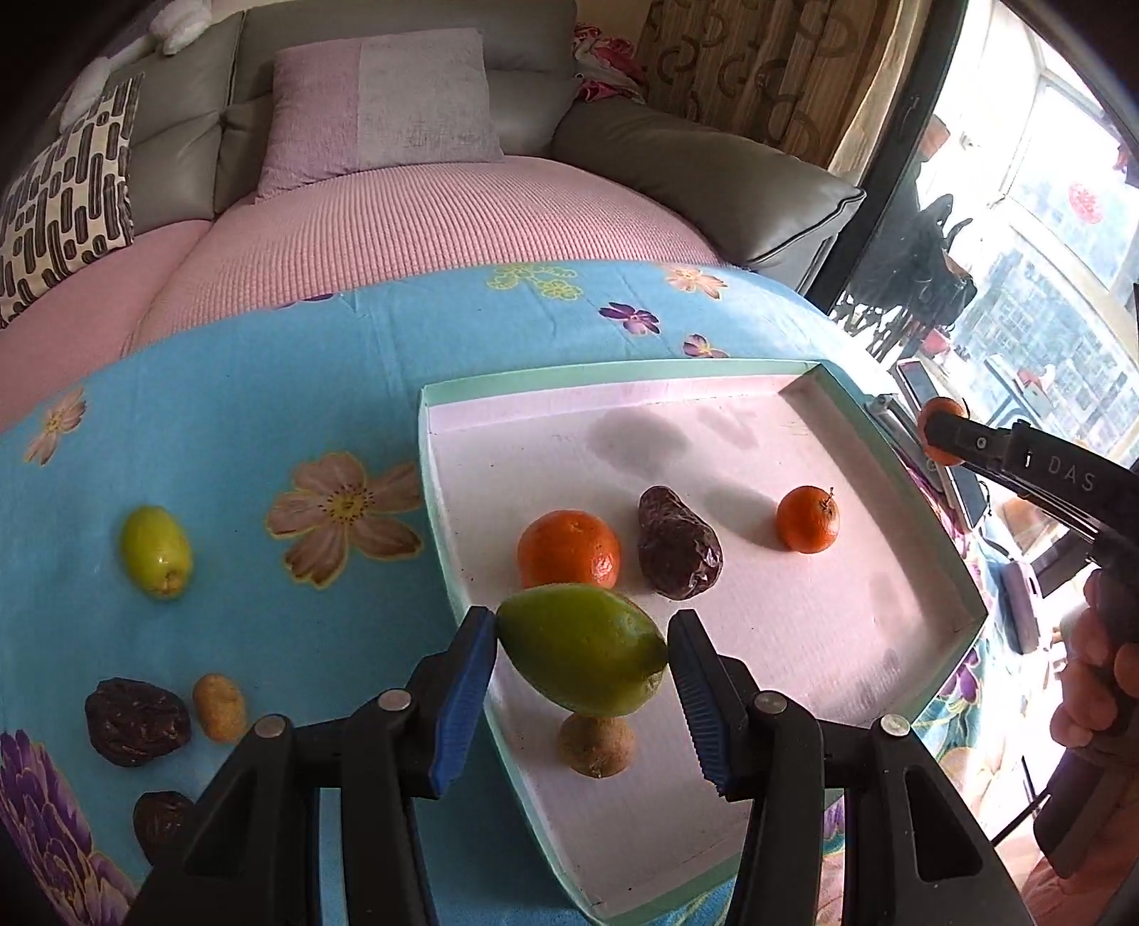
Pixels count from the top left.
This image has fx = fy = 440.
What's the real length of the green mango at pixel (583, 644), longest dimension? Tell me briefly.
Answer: around 4.9 cm
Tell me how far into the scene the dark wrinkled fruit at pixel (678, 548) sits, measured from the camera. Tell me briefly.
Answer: I'd estimate 16.6 cm.
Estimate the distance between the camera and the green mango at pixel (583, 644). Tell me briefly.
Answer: About 10.8 cm from the camera.
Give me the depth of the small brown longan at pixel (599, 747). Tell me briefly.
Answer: About 12.4 cm.
